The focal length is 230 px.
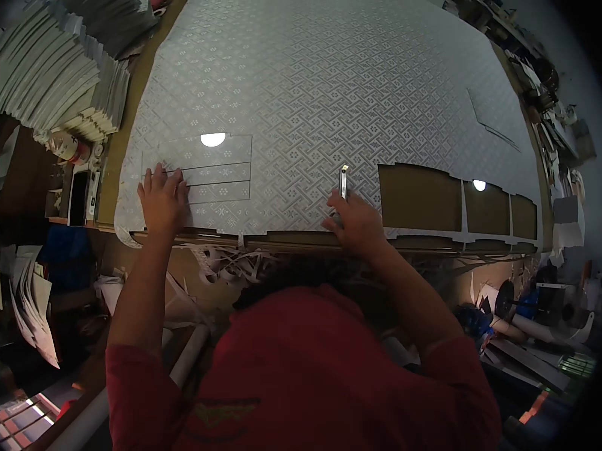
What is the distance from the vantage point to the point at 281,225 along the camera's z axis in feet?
1.516

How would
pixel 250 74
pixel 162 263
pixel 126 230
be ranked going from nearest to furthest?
1. pixel 162 263
2. pixel 126 230
3. pixel 250 74

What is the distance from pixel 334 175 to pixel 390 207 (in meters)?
0.145

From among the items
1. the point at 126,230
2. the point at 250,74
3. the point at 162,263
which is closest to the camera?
the point at 162,263

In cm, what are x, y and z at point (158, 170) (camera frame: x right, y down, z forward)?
(-30.1, -11.7, 41.6)

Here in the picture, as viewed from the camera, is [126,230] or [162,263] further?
[126,230]

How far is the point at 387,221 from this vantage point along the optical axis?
482 mm

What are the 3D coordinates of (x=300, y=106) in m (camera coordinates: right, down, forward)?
(0.003, -0.272, 0.481)

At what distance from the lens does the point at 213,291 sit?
1.258m

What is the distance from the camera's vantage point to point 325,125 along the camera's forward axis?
18.99 inches

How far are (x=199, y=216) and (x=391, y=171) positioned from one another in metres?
0.434

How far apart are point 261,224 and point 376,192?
0.255m

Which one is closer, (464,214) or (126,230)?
(126,230)

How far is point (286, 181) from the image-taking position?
46.9 cm

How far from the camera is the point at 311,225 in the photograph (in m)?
0.466

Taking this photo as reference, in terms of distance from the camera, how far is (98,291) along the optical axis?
3.684 ft

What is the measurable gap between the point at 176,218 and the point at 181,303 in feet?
3.724

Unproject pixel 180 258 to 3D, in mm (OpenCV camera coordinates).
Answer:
(-758, 218, 1314)

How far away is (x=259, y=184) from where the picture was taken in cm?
46.4

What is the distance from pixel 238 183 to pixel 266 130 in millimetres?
134

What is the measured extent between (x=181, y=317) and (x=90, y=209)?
42.48 inches

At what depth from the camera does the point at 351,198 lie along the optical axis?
41.8cm

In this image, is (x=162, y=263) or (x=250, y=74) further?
(x=250, y=74)
